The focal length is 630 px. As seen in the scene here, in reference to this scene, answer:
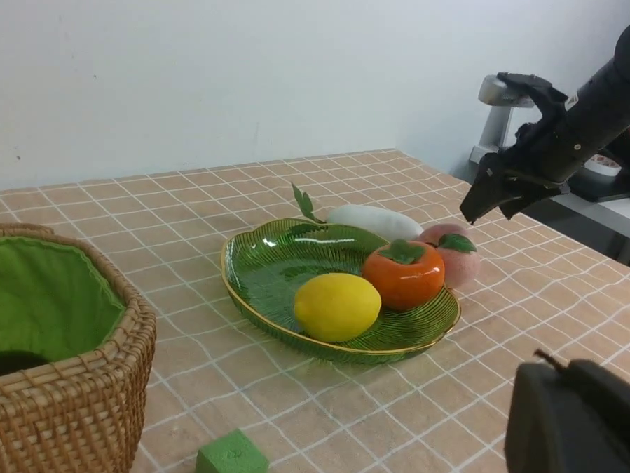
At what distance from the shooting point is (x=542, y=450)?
0.305ft

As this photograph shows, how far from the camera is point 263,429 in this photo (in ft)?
1.539

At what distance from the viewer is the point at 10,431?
29.7 centimetres

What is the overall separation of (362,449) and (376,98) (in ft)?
2.270

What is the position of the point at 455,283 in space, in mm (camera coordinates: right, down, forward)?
(157, 52, 706)

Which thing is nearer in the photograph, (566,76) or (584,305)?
(584,305)

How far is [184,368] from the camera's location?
20.07 inches

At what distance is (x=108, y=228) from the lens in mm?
683

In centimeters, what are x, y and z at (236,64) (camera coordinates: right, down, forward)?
(-10.2, -22.4, 82.8)

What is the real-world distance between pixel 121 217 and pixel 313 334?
0.921 ft

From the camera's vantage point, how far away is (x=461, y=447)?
0.499 meters

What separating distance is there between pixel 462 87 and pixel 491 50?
0.267 feet

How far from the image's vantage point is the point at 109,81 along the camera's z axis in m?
0.731

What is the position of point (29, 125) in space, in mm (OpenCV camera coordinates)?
(-312, -121, 697)

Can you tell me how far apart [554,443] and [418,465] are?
409 mm

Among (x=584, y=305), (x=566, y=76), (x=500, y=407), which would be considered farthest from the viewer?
(x=566, y=76)

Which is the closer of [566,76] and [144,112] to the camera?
[144,112]

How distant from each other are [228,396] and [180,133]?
17.23 inches

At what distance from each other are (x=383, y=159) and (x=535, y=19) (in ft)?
1.344

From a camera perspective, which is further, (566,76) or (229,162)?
(566,76)

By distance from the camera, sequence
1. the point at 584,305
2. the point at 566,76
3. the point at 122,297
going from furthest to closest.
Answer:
the point at 566,76
the point at 584,305
the point at 122,297

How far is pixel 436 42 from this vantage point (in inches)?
41.77

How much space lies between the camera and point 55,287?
422mm
